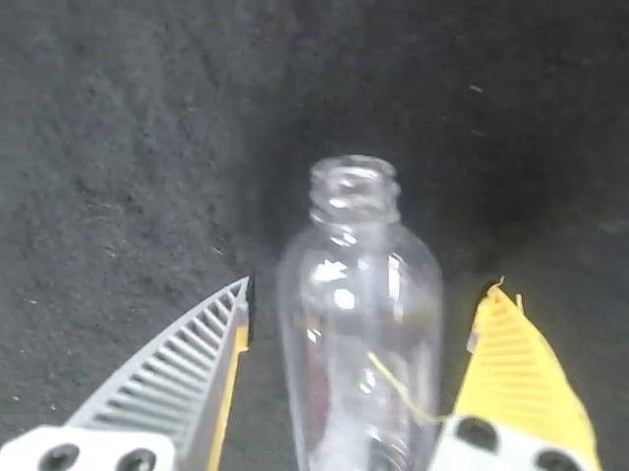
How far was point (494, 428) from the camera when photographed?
0.08m

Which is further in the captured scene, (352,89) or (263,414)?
(263,414)

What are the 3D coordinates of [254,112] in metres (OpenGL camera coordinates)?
(-0.013, 0.030, -0.116)

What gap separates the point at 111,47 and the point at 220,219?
51mm

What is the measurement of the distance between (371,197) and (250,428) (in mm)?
99

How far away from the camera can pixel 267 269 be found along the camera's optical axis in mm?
133

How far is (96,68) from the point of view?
113 mm

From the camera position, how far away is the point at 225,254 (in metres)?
0.13

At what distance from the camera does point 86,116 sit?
0.12 m

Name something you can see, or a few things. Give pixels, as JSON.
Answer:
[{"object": "clear bottle", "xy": [359, 293]}]

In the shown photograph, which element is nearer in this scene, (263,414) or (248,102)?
(248,102)

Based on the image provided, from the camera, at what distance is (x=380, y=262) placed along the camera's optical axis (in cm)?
11.7

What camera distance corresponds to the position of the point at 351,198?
0.377 feet

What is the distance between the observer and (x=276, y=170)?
0.399 ft

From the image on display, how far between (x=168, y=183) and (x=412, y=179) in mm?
67

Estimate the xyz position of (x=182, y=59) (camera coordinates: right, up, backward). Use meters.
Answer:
(-0.030, 0.042, -0.111)

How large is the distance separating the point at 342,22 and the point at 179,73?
0.04 metres
